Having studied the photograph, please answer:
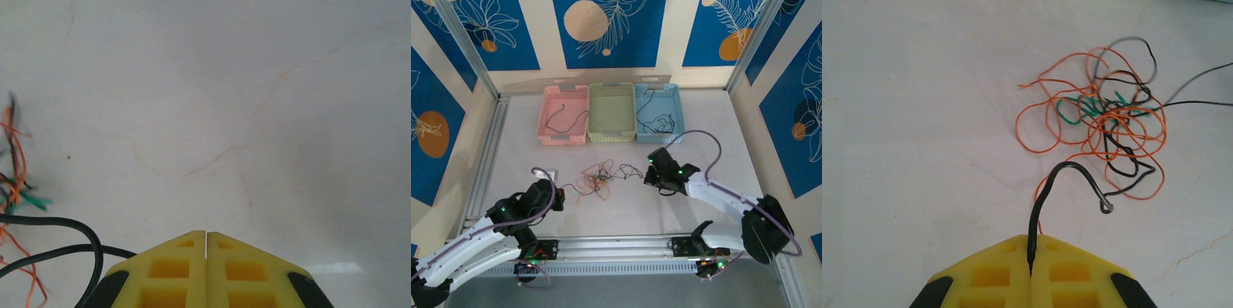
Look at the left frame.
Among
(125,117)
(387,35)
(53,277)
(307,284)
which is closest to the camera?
(307,284)

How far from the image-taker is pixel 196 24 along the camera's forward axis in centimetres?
15.6

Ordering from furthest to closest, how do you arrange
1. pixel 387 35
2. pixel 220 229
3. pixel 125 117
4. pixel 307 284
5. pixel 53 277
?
pixel 53 277 → pixel 125 117 → pixel 220 229 → pixel 387 35 → pixel 307 284

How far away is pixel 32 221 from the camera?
21.8 centimetres

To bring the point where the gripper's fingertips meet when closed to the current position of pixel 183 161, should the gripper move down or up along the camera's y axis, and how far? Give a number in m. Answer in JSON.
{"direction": "up", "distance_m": 0.029}

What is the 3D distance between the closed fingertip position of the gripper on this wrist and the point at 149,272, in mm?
33

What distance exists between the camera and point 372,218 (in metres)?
0.129

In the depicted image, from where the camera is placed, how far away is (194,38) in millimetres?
157

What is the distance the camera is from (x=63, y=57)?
0.197 metres

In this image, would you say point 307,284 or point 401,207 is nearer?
point 307,284

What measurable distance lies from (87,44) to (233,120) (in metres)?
0.127

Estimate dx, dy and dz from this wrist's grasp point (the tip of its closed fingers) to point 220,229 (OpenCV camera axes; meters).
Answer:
(0.009, 0.014, 0.065)

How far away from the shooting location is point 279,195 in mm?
144

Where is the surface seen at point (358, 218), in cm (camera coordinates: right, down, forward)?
(8.1, 3.4, 13.1)

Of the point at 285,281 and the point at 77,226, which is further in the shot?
the point at 77,226

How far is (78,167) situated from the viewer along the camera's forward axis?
0.648 ft

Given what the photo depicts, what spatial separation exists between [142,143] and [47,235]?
12.7 cm

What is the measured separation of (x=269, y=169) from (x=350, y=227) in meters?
0.051

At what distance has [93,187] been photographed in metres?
0.194

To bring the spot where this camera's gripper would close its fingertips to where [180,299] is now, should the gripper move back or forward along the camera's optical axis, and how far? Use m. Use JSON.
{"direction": "back", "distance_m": 0.036}

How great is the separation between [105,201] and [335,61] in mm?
176

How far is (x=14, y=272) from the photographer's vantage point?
23.4cm

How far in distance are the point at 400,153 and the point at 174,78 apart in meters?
0.132

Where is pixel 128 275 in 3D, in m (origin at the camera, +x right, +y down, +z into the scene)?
(-0.019, 0.030, 0.062)

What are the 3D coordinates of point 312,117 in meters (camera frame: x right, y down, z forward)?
(0.058, -0.020, 0.136)

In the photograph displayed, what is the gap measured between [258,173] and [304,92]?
5.1cm

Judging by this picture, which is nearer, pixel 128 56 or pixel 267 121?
pixel 267 121
